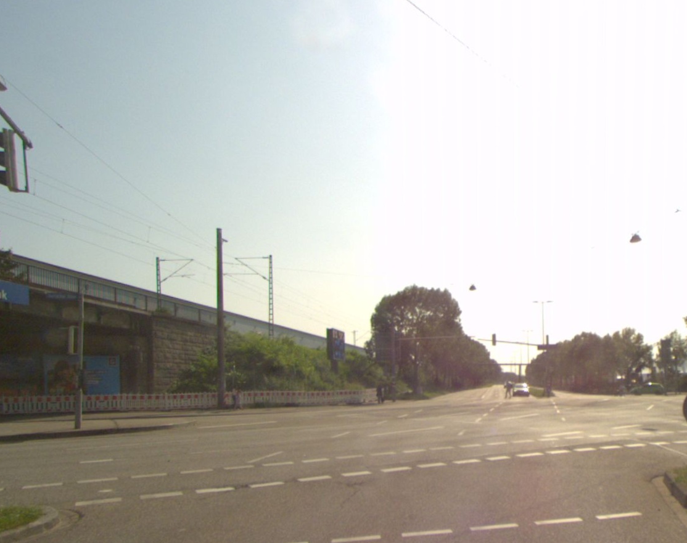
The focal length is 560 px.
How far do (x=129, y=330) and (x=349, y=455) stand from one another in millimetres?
30677

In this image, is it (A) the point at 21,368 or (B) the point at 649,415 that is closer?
(B) the point at 649,415

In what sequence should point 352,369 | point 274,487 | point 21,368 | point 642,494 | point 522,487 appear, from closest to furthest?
point 642,494
point 522,487
point 274,487
point 21,368
point 352,369

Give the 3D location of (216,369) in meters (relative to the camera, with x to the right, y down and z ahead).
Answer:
(-8.44, 7.18, 43.30)

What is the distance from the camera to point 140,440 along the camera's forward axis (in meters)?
17.9

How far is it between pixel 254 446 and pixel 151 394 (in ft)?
80.4

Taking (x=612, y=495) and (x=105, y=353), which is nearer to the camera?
(x=612, y=495)

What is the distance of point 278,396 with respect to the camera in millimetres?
40733

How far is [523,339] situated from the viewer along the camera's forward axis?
52757 mm

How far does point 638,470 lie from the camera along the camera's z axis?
8.30 m

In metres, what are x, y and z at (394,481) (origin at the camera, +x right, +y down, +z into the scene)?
(0.81, 3.43, 9.00)

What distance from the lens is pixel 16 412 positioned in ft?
117

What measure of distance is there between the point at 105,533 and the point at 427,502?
378 cm

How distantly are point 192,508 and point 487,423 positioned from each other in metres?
12.7

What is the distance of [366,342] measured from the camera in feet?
217

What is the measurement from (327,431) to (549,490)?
1179 cm

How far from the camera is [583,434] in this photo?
14.0 m

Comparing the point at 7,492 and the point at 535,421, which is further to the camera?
the point at 535,421

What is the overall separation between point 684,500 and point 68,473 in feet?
37.1

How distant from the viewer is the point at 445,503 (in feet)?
23.3

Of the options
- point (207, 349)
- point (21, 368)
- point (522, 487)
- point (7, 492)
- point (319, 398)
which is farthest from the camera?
point (207, 349)

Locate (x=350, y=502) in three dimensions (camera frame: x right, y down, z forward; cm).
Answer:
(8, 321, 773)

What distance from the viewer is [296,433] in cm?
1805
